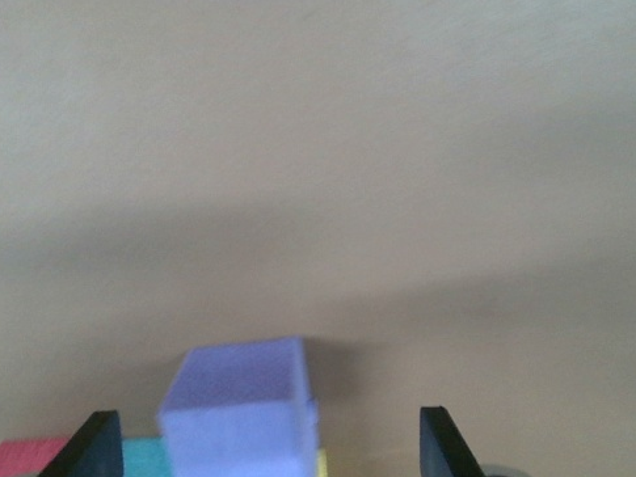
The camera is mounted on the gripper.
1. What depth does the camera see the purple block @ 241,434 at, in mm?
Approximately 207 mm.
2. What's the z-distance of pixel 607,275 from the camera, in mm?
Approximately 256 mm.
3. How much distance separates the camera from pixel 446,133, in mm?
Approximately 241 mm.
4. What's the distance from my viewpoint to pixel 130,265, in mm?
Approximately 256 mm.
